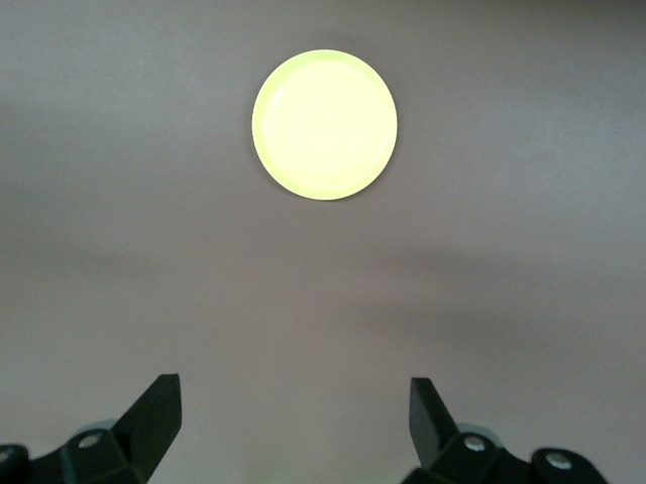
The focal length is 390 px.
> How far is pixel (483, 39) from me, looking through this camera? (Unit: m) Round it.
0.49 metres
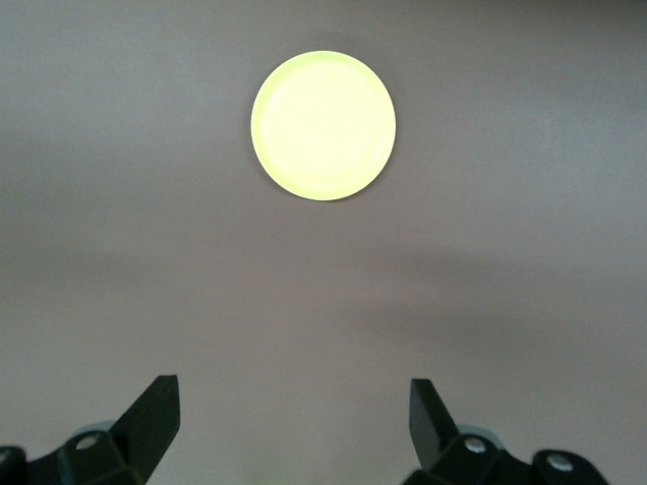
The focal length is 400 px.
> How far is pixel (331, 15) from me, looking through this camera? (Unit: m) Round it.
0.50 metres
